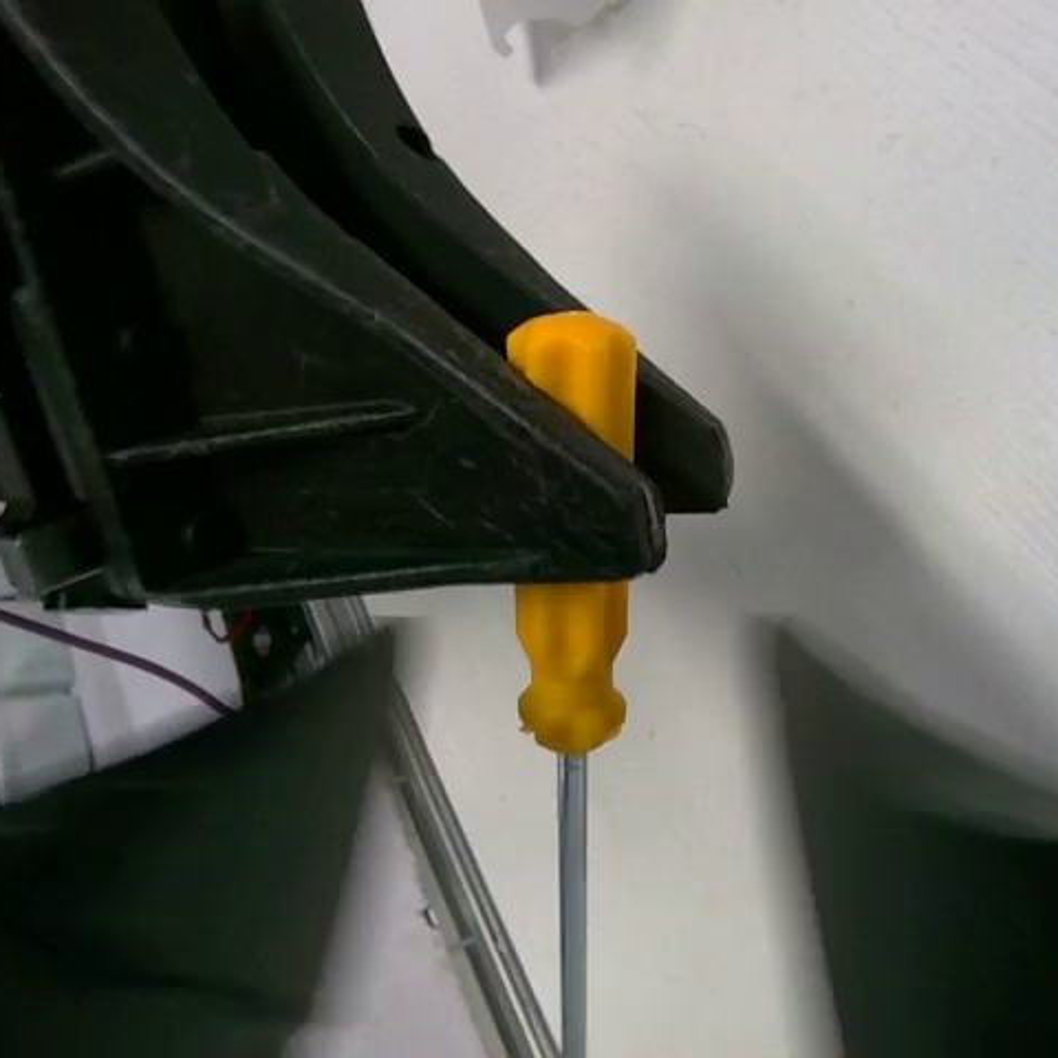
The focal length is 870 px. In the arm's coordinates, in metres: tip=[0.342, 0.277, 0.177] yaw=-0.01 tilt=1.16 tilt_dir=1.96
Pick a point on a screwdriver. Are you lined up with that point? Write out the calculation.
Screwdriver: at (571, 651)
Going straight down, the gripper lands at: (944, 644)
Gap right in the image: about 0.024 m (measured in the arm's xy plane; from this camera angle, the point appears left of the landing spot)
Gap up in the image: about -0.002 m
Image right, in the arm's axes = (cos(yaw), sin(yaw)) = (cos(-0.01), sin(-0.01)) = (1.000, -0.010)
Image up, in the arm's axes = (-sin(yaw), cos(yaw)) = (0.010, 1.000)
Move = gap right * image right + gap up * image up = 0.024 * (1.000, -0.010) + (-0.002) * (0.010, 1.000) = (0.024, -0.002) m
Target = tip + move = (0.342, 0.277) + (0.024, -0.002) = (0.366, 0.275) m
Length of the move = sqrt(0.024^2 + (-0.002)^2) = 0.024 m
Lined up (within 0.02 m)? 0.024 >= 0.02, so no
